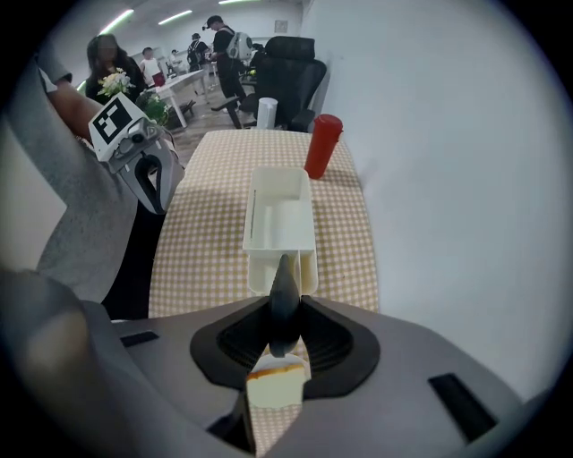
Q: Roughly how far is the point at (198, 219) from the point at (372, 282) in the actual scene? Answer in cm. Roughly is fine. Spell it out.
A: Forty-nine centimetres
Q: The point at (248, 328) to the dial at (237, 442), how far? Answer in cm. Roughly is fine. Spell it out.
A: No dial in view
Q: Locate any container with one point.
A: (280, 227)
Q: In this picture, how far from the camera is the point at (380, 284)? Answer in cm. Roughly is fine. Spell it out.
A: Thirty centimetres
